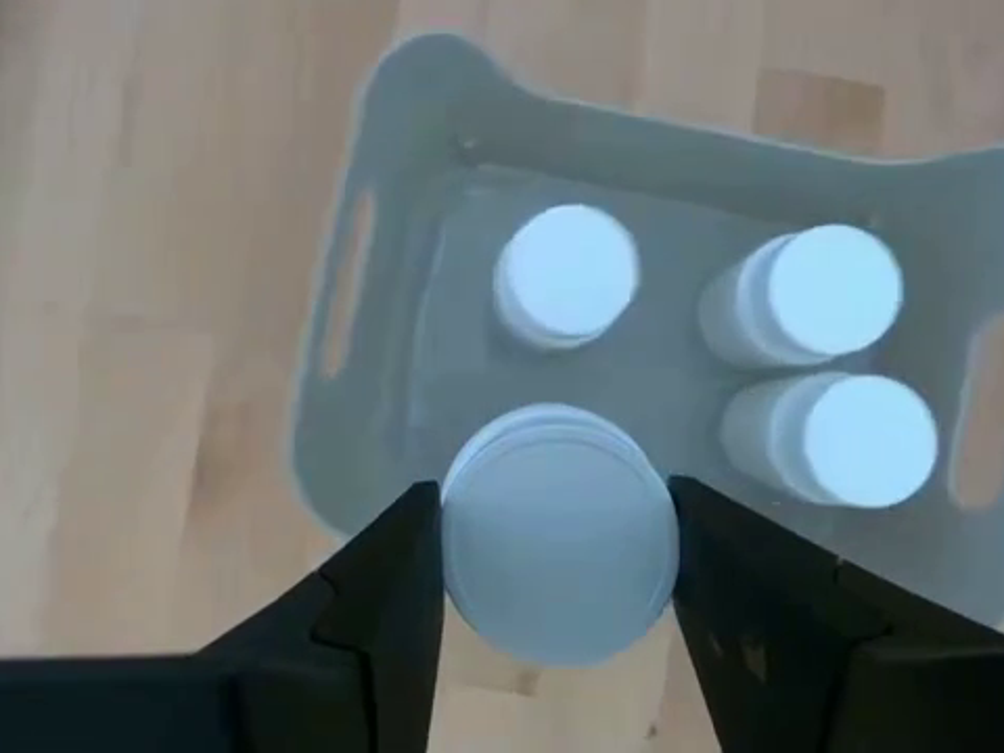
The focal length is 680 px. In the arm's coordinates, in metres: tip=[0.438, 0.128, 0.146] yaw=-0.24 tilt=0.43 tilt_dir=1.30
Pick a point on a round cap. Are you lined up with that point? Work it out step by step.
Round cap: pixel (557, 503)
Where the gripper would land: (547, 501)
Error right in the picture ≈ 0.001 m
Error up in the picture ≈ 0.000 m
Picture right, in the arm's axes = (cos(yaw), sin(yaw)) = (cos(-0.24), sin(-0.24)) = (0.971, -0.238)
Picture up, in the arm's axes = (-sin(yaw), cos(yaw)) = (0.238, 0.971)
Move = error right × picture right + error up × picture up = 0.001 × (0.971, -0.238) + 0.000 × (0.238, 0.971) = (0.001, 0.000) m
Goal = tip + move = (0.438, 0.128) + (0.001, 0.000) = (0.439, 0.128) m
Length of the move = √(0.001² + 0.000²) = 0.001 m
Lined up (within 0.02 m)? 0.001 < 0.02, so yes
